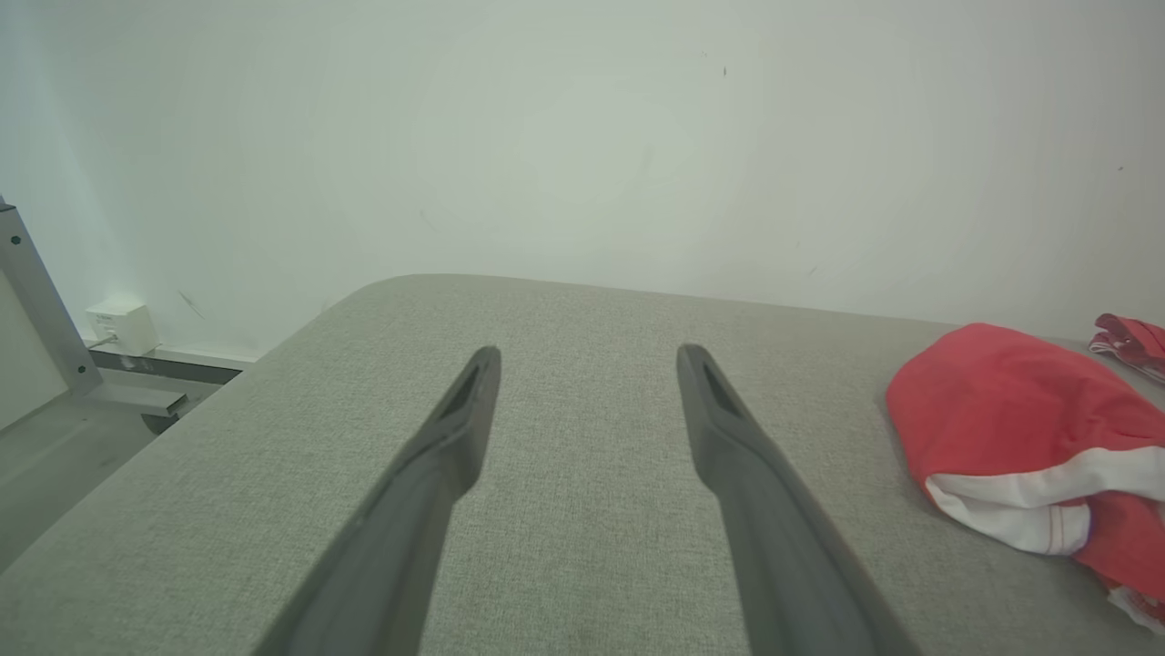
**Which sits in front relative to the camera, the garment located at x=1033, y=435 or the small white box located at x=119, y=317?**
garment

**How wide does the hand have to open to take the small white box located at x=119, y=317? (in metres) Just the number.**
0.089

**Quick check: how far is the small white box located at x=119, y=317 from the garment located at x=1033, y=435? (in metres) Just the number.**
1.161

